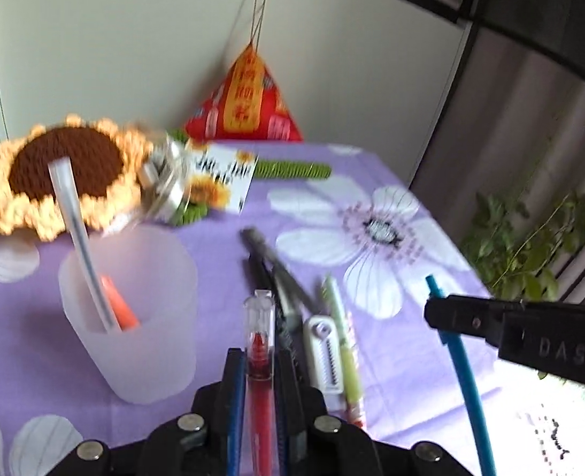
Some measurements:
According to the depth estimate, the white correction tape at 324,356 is 23.0 cm from the camera.
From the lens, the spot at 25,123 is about 46.7 cm away.
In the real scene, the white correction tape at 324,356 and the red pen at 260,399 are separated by 12.9 cm, point to point.
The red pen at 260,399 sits 10.9 cm from the camera.
